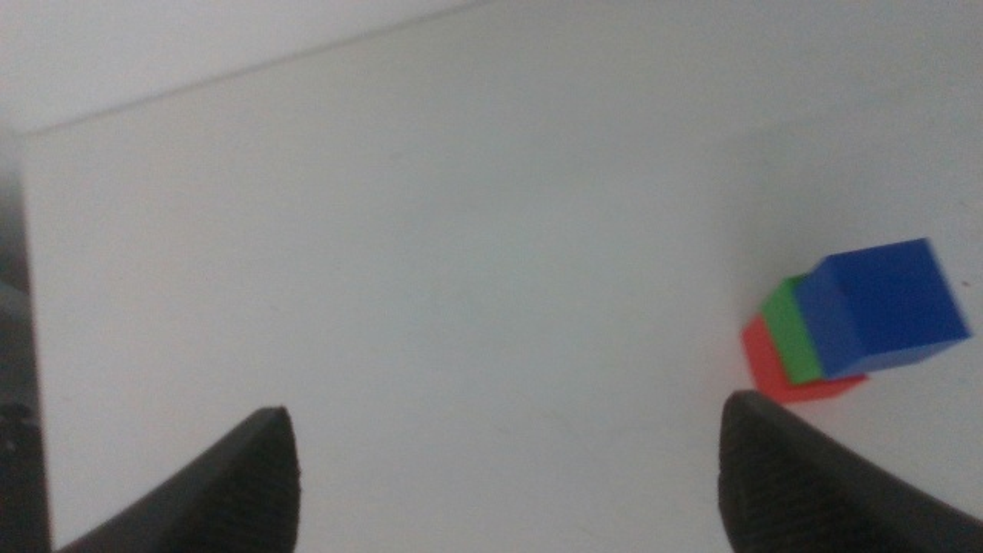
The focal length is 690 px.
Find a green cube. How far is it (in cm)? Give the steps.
Position in the image: (779, 309)
Edge pixels: (781, 285), (800, 383)
Size in pixels = √((800 - 781)² + (383 - 285)²) = 100 px
Real size ≈ 5.7 cm
Distance = focal length · real size / size in pixels = 690 · 5.7 / 100 = 39.3 cm
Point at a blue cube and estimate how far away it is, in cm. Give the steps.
Position in the image: (879, 307)
Edge pixels: (860, 250), (900, 364)
Size in pixels = √((900 - 860)² + (364 - 250)²) = 121 px
Real size ≈ 5.9 cm
Distance = focal length · real size / size in pixels = 690 · 5.9 / 121 = 33.6 cm
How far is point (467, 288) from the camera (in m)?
0.508
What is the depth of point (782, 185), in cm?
51.9
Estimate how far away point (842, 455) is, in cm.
9.4
